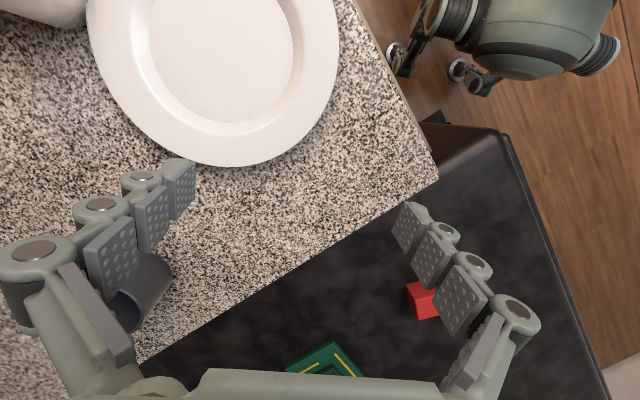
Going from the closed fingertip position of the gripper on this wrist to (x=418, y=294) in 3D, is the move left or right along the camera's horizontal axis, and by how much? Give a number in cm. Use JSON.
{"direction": "right", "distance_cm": 15.6}

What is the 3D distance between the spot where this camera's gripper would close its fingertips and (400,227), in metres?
0.059

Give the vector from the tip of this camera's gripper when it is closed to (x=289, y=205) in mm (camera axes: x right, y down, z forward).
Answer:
(-33, 8, 213)

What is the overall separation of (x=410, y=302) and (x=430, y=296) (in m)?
0.041

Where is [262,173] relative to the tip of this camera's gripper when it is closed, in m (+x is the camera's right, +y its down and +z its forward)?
(-0.066, -0.035, 0.196)

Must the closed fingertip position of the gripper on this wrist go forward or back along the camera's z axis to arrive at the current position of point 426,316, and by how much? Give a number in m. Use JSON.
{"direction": "forward", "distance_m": 0.241}

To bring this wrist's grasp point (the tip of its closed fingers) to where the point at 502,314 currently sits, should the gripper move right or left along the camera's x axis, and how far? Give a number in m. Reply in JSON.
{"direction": "right", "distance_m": 0.070}

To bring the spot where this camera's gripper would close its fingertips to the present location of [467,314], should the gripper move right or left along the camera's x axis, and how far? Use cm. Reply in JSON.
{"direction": "right", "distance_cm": 6.4}

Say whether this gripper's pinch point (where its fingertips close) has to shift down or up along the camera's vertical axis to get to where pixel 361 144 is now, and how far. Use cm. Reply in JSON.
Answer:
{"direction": "up", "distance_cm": 7.2}

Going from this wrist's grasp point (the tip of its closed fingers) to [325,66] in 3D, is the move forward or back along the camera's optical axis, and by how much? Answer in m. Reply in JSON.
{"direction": "forward", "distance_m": 0.143}

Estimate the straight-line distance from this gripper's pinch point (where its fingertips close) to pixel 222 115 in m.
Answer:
0.222

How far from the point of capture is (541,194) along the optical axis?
4.357 ft

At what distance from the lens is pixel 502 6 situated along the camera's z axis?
53.0 cm

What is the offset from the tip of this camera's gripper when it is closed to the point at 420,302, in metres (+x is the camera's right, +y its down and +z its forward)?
(0.156, 0.150, 0.232)

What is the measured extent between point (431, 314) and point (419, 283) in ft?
0.150

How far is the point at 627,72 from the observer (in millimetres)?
1161

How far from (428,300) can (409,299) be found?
0.037 meters

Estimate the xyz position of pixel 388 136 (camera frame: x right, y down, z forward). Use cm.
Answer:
(8.9, -8.3, 34.1)

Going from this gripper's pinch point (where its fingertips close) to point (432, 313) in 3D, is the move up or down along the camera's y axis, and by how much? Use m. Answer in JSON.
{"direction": "down", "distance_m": 0.170}

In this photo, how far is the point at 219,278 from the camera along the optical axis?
15.46 inches
